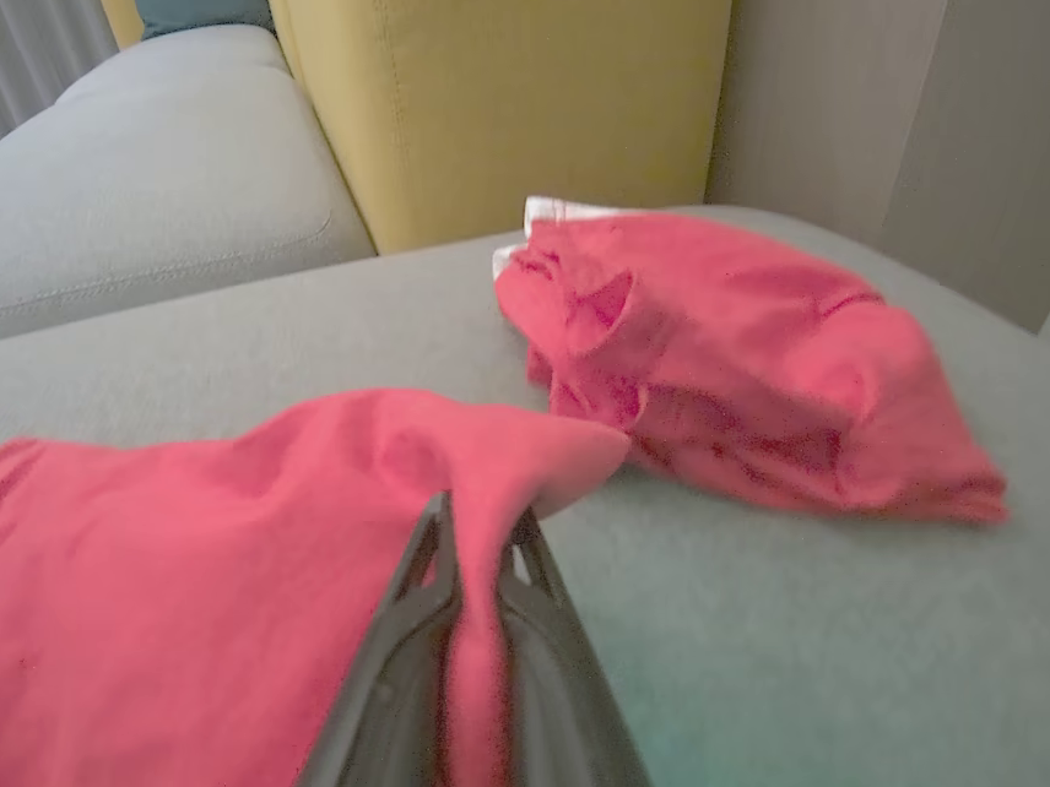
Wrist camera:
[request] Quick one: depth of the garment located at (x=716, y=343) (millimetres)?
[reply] 176 millimetres
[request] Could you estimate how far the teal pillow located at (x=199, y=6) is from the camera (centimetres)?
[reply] 209.2 centimetres
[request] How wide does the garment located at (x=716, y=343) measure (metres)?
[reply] 0.171 metres
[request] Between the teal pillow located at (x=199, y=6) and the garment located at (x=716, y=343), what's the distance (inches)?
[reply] 105.9 inches
